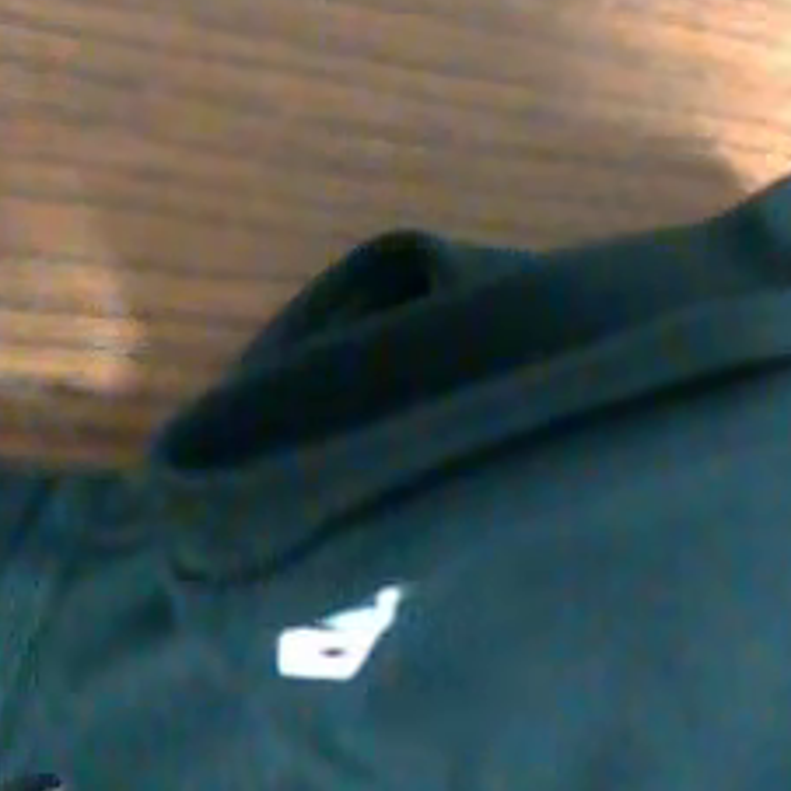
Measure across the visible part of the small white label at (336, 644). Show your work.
Real size ≈ 1.7 cm
Edges: (276, 671), (392, 621)
Size in the image = √((392 − 276)² + (671 − 621)²) = 126 px
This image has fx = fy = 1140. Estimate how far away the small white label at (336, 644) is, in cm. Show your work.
Distance from the camera = focal length × real size ÷ size in the image = 1140 × 1.7 ÷ 126 = 15.4 cm
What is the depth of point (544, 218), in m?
0.183
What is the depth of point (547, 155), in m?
0.183
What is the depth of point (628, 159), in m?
0.188
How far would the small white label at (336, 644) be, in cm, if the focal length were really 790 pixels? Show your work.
Distance from the camera = focal length × real size ÷ size in the image = 790 × 1.7 ÷ 126 = 10.7 cm
